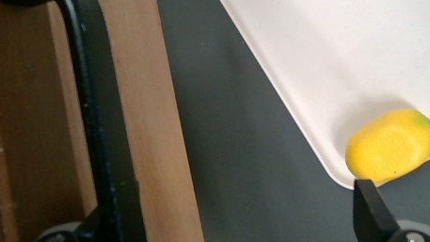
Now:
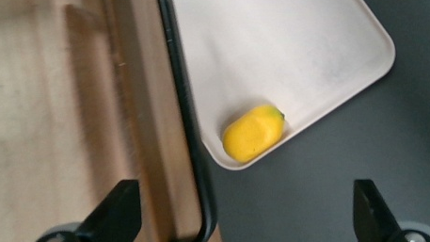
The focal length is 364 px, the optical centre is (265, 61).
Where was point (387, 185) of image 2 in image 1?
out of view
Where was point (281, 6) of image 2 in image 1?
out of view
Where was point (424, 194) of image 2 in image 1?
out of view
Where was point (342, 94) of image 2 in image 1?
out of view
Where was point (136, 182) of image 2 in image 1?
on the gripper
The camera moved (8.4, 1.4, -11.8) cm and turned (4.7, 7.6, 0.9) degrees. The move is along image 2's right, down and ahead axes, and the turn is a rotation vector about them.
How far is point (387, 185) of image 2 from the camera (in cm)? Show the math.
Same point in image 1: out of view, so can't triangulate
Estimated depth ≈ 44.8 cm
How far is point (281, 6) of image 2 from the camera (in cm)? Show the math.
Same point in image 1: out of view, so can't triangulate
Estimated depth ≈ 47.5 cm
